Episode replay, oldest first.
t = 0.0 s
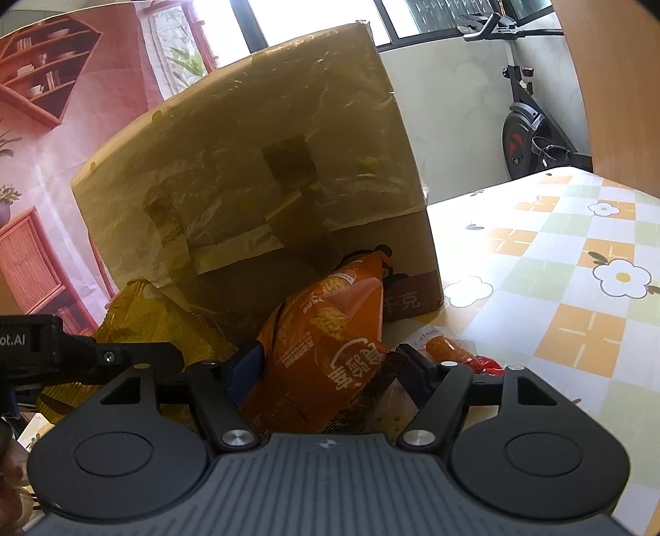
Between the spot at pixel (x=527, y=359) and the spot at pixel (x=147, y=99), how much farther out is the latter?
around 773 mm

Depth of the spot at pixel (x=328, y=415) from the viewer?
around 102 mm

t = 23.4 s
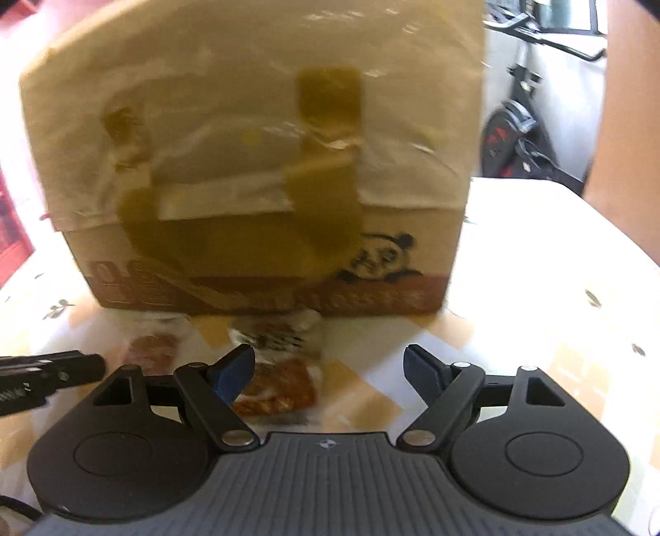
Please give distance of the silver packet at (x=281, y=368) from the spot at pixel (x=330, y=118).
around 139 mm

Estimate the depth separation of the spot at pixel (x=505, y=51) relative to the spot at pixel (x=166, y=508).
around 1050 mm

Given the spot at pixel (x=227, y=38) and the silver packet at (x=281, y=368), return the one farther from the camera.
the silver packet at (x=281, y=368)

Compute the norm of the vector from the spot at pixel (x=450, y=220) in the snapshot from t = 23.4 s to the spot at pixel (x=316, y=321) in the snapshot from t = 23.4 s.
around 108 mm

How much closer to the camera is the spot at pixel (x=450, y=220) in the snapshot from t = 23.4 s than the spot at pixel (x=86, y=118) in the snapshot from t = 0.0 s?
577 mm

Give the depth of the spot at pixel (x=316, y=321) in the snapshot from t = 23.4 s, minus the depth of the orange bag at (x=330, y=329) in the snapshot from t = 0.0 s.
97 mm

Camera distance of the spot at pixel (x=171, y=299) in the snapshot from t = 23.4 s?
around 207 mm

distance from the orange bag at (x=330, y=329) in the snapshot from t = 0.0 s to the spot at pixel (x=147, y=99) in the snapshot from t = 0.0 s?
around 1295 mm

